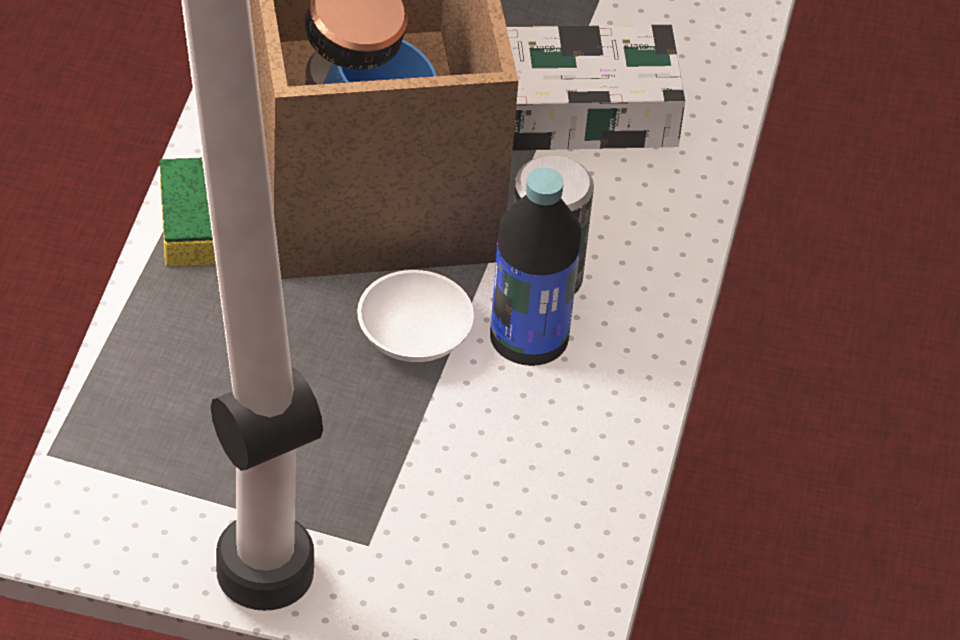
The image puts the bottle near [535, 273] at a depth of 2.66 m.
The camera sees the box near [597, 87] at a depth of 2.89 m.
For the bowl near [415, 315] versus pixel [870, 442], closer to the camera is the bowl near [415, 315].
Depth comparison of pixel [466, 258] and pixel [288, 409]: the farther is pixel [466, 258].
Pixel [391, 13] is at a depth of 2.78 m.
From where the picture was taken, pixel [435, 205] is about 2.76 m away.
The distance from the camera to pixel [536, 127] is 2.90 m.
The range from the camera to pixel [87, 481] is 2.64 m.
